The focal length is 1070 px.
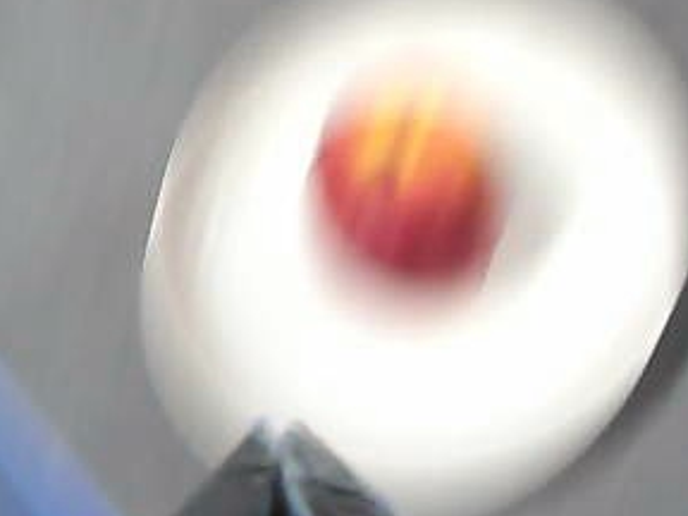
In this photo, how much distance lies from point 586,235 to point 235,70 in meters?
0.17

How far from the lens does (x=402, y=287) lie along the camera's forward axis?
1.257 feet

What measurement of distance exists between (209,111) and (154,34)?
5.6 cm

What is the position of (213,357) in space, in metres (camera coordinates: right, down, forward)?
(-0.050, 0.038, 0.413)

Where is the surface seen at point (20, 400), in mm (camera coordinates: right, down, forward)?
(-129, 57, 422)

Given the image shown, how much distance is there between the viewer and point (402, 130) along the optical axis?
37.4 centimetres

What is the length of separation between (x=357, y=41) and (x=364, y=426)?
181mm

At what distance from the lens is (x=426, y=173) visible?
14.27 inches

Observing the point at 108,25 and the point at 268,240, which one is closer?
the point at 268,240

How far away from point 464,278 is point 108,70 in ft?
0.68

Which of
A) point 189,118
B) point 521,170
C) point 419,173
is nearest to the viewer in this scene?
point 419,173

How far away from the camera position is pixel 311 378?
0.41 metres

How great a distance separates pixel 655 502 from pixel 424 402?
85 mm

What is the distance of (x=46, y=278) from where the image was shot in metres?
0.45

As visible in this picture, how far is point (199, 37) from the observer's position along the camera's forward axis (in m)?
0.50

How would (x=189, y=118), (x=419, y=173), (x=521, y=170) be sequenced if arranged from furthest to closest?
(x=189, y=118), (x=521, y=170), (x=419, y=173)

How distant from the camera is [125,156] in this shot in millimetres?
472

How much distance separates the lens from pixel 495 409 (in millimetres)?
390

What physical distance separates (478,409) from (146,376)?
130mm

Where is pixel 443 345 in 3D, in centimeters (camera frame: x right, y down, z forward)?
(3.7, 3.3, 40.6)

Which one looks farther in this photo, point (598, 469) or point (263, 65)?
point (263, 65)

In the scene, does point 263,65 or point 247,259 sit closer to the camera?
point 247,259

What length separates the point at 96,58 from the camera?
501 millimetres
